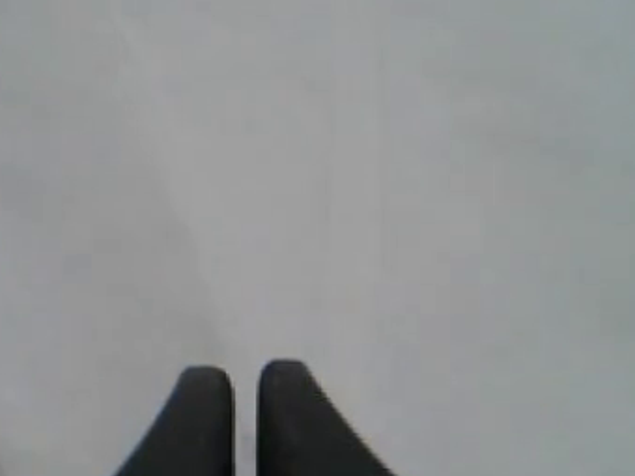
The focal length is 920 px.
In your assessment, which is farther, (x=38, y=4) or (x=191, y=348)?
(x=191, y=348)

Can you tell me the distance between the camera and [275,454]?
9.4 cm

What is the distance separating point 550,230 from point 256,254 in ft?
0.55

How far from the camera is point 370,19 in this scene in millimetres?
514

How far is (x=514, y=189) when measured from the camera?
537mm

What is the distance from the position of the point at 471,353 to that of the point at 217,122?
0.670ft

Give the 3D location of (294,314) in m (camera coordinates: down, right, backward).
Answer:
(0.046, -0.014, -0.556)

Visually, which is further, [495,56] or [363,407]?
[363,407]

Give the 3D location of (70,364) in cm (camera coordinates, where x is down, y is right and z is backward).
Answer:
(8.1, -15.7, -57.5)

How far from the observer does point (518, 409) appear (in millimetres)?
573

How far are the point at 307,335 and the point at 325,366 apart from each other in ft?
0.07

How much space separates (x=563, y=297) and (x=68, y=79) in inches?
12.36

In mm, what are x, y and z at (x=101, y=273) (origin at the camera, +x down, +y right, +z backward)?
(22, -133, -559)

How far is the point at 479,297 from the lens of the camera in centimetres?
55.5

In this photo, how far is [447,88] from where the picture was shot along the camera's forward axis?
0.52 meters

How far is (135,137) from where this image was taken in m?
0.54

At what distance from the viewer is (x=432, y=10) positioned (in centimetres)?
51.3

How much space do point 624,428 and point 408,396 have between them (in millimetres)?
125

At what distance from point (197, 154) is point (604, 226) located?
0.766ft

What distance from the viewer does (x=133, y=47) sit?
521mm
